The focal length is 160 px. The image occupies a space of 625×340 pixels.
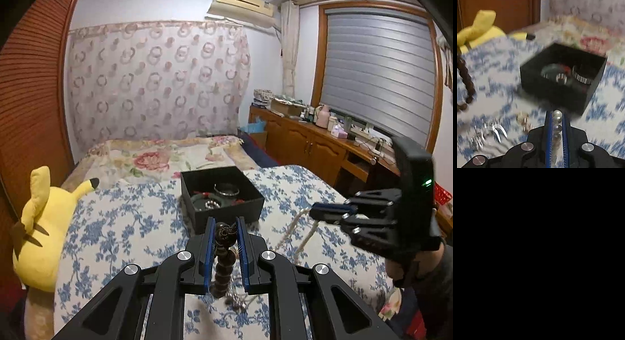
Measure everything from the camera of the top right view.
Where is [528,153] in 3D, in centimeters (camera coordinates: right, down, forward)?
(-0.7, 3.6, 7.6)

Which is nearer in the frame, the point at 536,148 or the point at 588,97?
the point at 536,148

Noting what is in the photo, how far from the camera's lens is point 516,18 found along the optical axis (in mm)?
1247

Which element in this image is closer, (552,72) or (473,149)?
(473,149)

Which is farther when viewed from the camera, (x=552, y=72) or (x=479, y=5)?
(x=479, y=5)

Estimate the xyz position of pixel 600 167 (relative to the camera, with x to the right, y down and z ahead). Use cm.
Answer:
(2.7, 4.0, 6.3)

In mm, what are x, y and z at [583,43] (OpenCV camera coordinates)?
(316, -303, 1103)

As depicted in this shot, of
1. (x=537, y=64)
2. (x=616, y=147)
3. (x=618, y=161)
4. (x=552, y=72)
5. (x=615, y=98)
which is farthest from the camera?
(x=552, y=72)

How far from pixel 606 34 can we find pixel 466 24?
3.718 ft

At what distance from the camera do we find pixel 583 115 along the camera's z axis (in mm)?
257

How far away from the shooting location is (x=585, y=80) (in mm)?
294

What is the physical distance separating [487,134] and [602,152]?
0.204 meters

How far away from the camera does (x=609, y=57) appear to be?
953mm

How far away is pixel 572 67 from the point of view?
35.2 centimetres

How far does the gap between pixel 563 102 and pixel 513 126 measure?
0.092m

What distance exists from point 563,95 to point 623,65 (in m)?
0.814

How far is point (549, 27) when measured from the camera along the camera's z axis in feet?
4.076

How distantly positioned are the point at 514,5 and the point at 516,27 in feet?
0.660

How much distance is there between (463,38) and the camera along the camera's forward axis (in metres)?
0.627

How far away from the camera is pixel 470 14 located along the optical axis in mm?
855

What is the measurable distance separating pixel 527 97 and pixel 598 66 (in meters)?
0.161

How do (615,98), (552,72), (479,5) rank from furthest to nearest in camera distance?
(479,5)
(552,72)
(615,98)

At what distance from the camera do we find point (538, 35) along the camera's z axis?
1.092 metres
